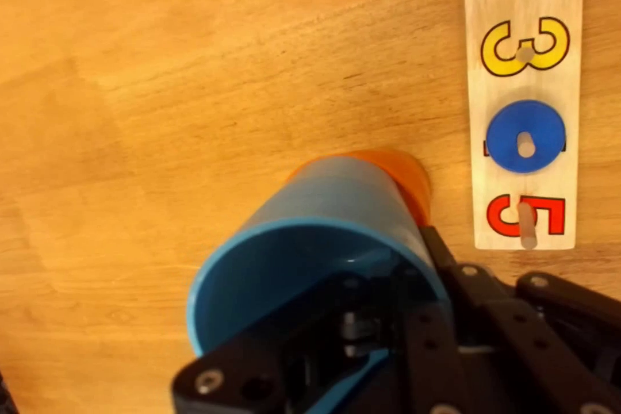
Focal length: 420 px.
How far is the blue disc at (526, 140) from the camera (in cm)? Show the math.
Real span ≈ 3.8 cm
Endpoints: (526, 100), (526, 173)
Span in the image = 173 − 100 = 73 px
Distance = focal length × real span ÷ span in the image = 420 × 3.8 ÷ 73 = 21.9 cm
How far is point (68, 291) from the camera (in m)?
0.427
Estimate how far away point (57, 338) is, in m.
0.456
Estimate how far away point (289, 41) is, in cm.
27.2
